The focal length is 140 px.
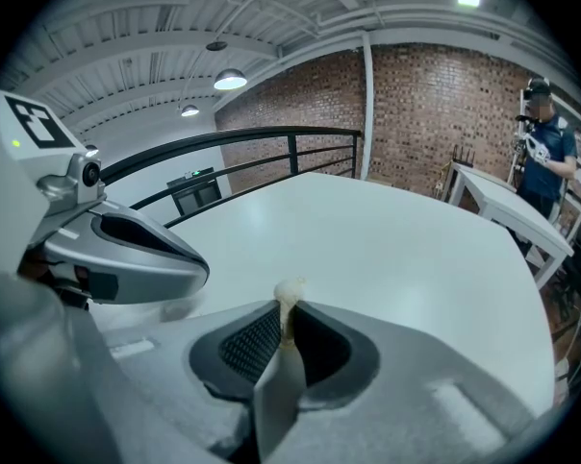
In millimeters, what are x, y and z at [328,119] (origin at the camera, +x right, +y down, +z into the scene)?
(660, -1950, 2098)

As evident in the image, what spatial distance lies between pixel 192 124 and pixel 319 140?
15.047 ft

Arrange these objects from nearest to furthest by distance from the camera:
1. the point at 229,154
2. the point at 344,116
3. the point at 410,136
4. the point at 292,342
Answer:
the point at 292,342
the point at 410,136
the point at 344,116
the point at 229,154

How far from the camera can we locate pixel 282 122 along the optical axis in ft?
8.893

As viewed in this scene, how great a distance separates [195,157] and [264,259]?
6034 millimetres

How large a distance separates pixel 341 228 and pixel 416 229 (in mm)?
123

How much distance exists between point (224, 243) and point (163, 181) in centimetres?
577.0

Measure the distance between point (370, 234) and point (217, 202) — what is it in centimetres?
92.2

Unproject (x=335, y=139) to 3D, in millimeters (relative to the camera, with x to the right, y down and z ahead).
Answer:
(792, -1632, 2250)

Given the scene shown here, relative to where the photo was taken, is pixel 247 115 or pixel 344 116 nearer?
pixel 344 116

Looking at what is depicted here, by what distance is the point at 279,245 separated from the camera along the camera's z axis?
7.39 inches

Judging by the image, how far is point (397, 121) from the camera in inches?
57.70

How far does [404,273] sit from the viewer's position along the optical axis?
5.10 inches

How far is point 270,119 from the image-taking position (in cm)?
285.7

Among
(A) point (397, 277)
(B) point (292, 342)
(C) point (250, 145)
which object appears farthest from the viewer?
(C) point (250, 145)

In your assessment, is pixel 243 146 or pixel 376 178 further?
pixel 243 146

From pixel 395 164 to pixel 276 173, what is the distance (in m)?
2.901

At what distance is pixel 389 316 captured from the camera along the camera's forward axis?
99 millimetres

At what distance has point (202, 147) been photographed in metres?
0.641

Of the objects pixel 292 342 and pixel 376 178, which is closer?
pixel 292 342

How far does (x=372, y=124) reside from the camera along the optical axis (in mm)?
1722

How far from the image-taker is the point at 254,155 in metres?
3.892

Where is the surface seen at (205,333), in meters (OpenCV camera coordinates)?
(-0.037, 0.044, 0.050)
